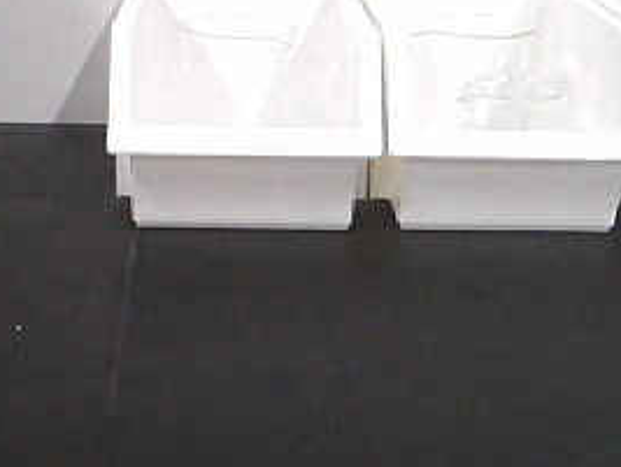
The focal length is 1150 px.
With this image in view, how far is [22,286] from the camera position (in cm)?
59.4

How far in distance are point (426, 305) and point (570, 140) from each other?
0.139m

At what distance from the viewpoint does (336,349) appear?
21.46 inches

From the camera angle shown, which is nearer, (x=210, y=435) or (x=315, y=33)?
(x=210, y=435)

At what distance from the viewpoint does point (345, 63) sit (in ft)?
2.290

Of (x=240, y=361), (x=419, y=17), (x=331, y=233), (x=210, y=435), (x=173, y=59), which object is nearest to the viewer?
(x=210, y=435)

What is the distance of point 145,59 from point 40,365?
229 millimetres

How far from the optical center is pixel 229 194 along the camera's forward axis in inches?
26.32

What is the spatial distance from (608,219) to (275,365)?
0.868ft

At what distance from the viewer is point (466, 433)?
48.3 cm

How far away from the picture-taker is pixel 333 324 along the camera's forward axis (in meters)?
0.571

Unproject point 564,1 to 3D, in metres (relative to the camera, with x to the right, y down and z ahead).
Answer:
(0.172, -0.158, 0.801)

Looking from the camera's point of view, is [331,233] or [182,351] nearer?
[182,351]

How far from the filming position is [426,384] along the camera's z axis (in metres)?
0.520

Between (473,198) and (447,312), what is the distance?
116 mm

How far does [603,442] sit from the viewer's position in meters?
0.483

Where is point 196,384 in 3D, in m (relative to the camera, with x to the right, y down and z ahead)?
(-0.051, 0.068, 0.510)

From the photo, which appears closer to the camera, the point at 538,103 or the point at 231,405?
the point at 231,405

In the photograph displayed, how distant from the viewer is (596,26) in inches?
29.16

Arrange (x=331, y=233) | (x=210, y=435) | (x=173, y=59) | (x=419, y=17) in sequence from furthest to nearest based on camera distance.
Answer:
(x=419, y=17) > (x=173, y=59) > (x=331, y=233) > (x=210, y=435)

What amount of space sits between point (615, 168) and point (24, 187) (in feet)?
1.185

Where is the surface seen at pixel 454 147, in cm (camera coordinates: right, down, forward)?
(8.1, -4.8, 65.4)

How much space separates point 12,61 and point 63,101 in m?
0.046
